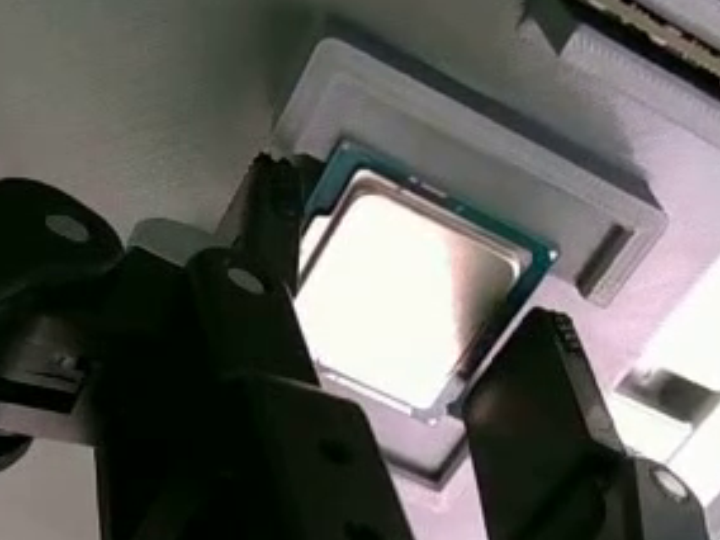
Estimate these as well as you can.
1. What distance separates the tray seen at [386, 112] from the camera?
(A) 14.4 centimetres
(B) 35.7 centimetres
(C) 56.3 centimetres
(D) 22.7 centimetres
(A) 14.4 centimetres
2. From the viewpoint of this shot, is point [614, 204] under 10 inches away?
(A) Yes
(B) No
(A) Yes
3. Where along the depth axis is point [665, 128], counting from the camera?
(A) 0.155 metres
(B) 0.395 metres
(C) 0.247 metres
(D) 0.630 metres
(A) 0.155 metres
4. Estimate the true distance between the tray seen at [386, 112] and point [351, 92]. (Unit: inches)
0.2 inches
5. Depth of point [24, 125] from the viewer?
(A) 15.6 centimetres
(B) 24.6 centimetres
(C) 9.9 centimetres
(A) 15.6 centimetres
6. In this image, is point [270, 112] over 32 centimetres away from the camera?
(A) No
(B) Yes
(A) No
